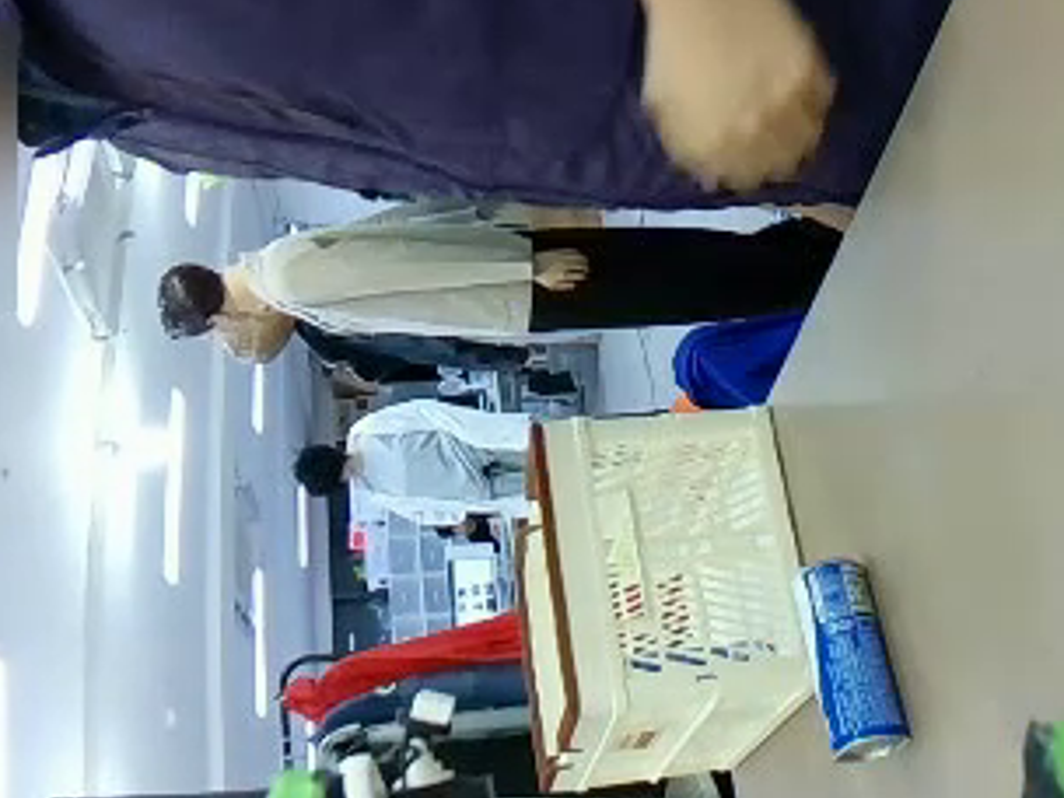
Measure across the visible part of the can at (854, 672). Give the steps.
Real span ≈ 14.0 cm
Opposite edges: (828, 560), (874, 757)
Apparent span = √((874 − 828)² + (757 − 560)²) = 202 px
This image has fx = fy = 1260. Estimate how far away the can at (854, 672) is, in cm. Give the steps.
Distance = focal length × real span / apparent span = 1260 × 14.0 / 202 = 87.3 cm
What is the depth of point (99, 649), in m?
4.889
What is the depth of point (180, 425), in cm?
546.3
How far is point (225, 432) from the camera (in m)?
5.867
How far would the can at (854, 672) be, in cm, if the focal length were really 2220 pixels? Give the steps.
Distance = focal length × real span / apparent span = 2220 × 14.0 / 202 = 153.9 cm
